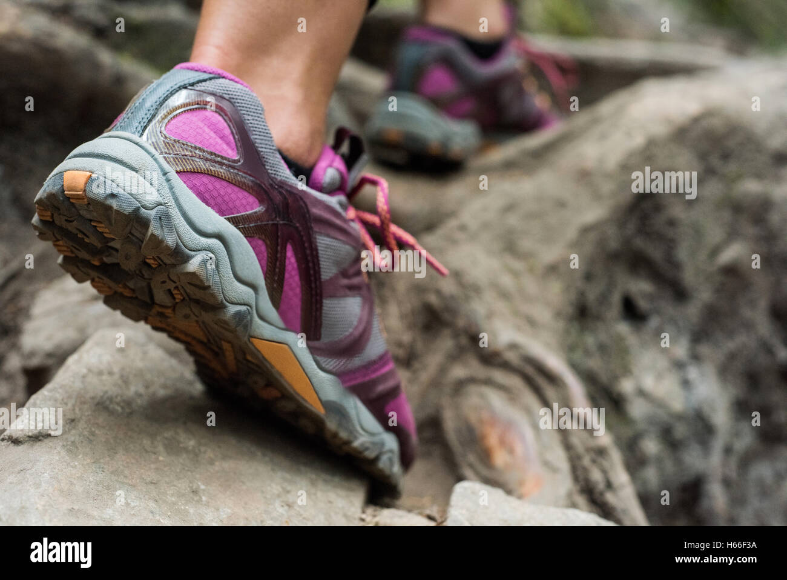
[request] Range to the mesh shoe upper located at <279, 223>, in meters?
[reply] Approximately 0.497 m.
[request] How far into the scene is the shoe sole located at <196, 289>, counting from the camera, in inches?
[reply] Maybe 17.9 in.
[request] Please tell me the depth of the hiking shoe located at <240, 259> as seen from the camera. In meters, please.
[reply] 0.468 m.
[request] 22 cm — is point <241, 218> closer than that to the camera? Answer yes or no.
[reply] no
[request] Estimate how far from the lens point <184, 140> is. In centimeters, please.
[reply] I'd say 46.2 cm.
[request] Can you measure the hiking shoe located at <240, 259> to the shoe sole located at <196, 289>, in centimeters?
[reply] They're about 2.8 cm apart.
